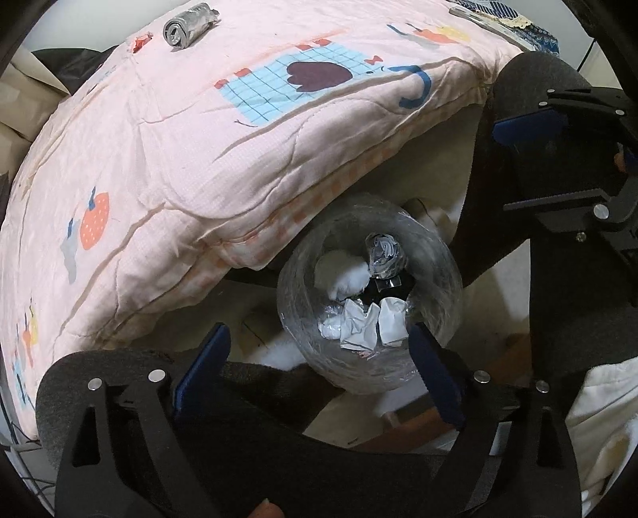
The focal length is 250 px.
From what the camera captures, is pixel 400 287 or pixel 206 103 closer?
pixel 206 103

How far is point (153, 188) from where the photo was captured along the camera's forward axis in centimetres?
12.6

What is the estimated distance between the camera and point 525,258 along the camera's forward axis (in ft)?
1.478

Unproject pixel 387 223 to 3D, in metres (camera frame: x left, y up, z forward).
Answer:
(-0.103, 0.053, 0.352)

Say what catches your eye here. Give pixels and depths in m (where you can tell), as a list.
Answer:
- clear plastic bag [446, 287]
- small red scrap [142, 40]
- pink quilt [159, 139]: 0.140 m
- foil ball [384, 255]: 0.382 m
- crushed silver wrapper [187, 26]

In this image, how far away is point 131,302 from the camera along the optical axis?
12.6cm

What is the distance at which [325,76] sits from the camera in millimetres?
139

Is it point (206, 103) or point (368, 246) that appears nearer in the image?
point (206, 103)

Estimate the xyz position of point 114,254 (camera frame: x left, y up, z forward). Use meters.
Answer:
(0.131, 0.003, 0.118)

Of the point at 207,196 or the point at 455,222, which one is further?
the point at 455,222

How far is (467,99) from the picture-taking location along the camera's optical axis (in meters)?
0.191

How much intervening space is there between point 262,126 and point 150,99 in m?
0.162

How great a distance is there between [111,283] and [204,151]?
104mm

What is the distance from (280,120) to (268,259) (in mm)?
94

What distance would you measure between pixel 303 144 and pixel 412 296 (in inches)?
14.21

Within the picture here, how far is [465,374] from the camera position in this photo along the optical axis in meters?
0.071

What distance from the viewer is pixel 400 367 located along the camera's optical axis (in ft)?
1.007

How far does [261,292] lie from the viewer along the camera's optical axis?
0.484 metres
